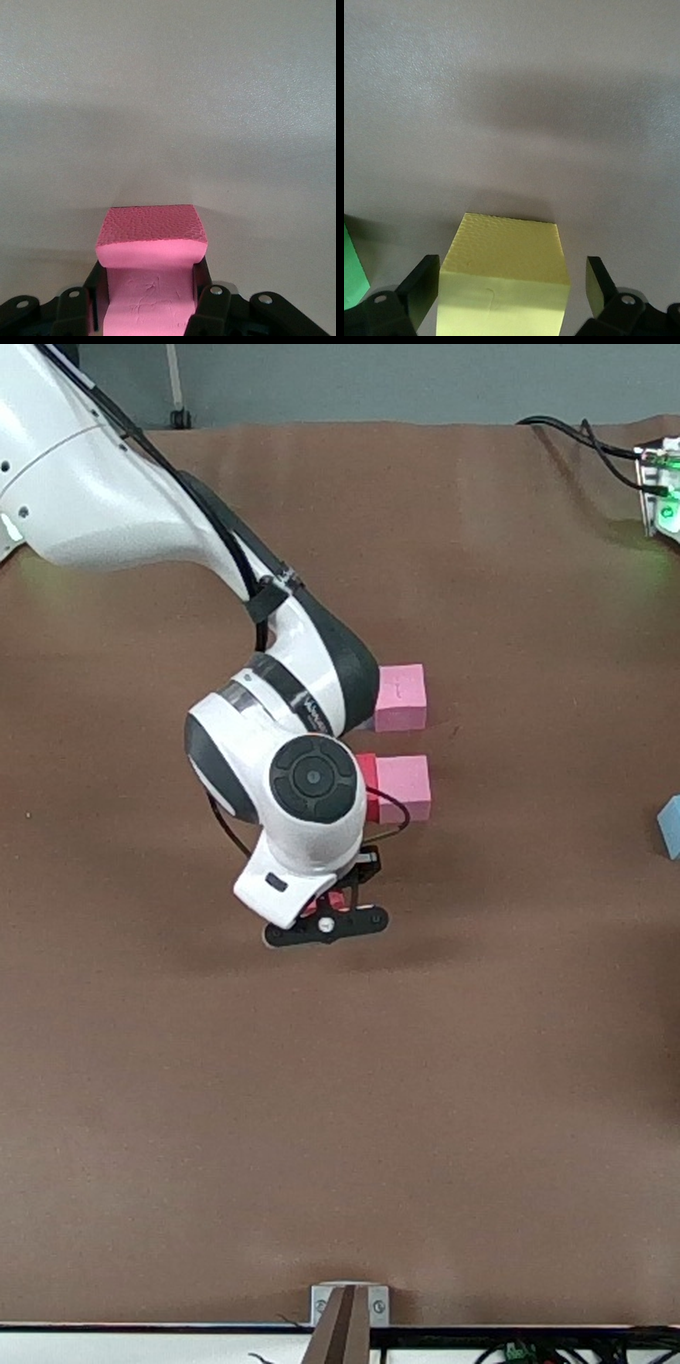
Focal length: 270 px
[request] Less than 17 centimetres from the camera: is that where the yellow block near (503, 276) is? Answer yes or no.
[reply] yes
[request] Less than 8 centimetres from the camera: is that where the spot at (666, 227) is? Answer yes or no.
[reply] no
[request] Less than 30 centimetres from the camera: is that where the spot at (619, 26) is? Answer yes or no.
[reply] yes
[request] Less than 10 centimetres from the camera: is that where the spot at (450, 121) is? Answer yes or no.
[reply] no
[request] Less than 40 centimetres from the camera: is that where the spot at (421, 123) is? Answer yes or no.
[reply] yes
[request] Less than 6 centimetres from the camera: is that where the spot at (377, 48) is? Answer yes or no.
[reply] no
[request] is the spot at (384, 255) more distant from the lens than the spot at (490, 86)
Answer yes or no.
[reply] yes
